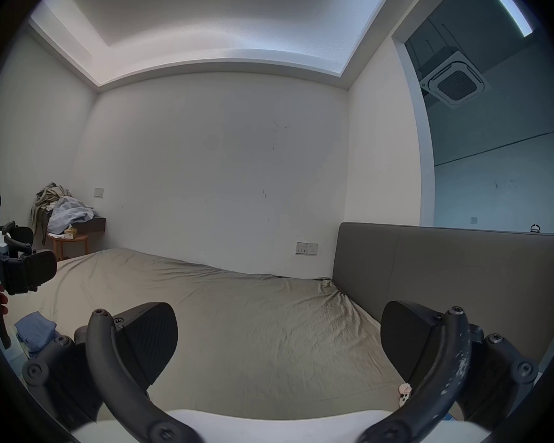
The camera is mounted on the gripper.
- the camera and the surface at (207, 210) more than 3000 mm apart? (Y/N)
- N
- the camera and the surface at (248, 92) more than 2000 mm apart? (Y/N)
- N
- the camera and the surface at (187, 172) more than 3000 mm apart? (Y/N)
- N
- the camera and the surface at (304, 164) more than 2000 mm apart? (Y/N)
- N
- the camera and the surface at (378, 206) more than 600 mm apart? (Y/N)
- Y
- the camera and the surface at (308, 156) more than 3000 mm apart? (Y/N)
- N
